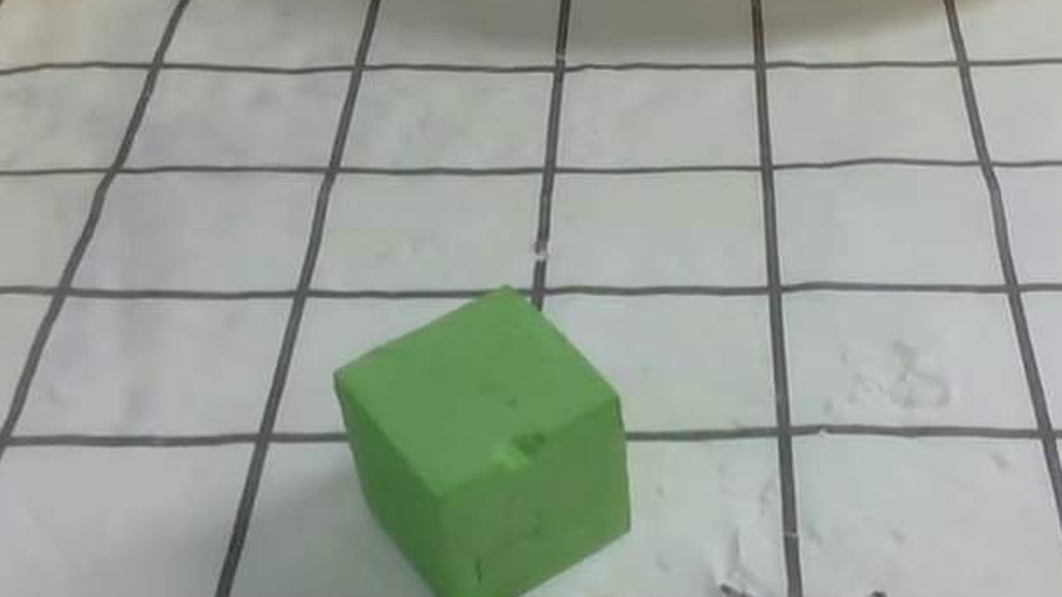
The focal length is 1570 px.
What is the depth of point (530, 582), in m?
0.27
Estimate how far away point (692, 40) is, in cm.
38.7
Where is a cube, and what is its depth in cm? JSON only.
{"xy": [483, 423], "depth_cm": 24.6}
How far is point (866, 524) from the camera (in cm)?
27.7
